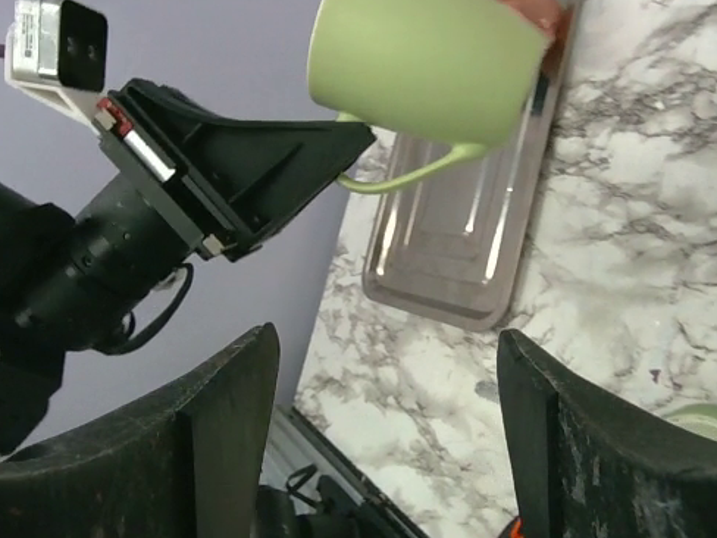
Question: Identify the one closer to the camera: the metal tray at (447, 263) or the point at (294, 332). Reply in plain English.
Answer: The metal tray at (447, 263) is the nearer one.

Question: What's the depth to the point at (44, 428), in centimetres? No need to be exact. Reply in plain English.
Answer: Its depth is about 73 centimetres.

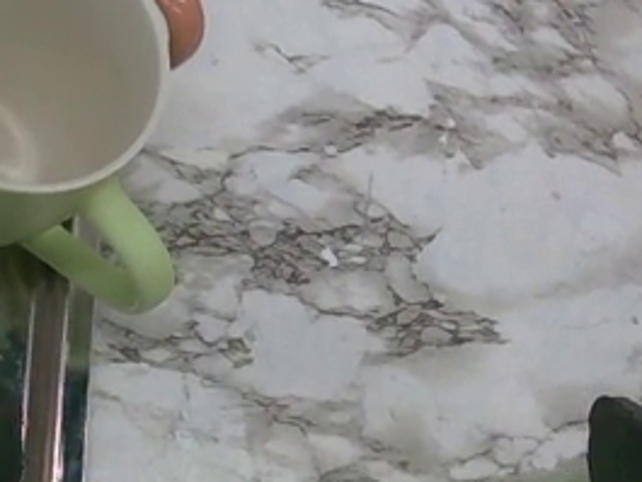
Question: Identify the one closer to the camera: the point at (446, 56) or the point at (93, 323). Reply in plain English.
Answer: The point at (93, 323) is the nearer one.

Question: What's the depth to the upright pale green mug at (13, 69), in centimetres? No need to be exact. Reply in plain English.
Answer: Its depth is about 33 centimetres.

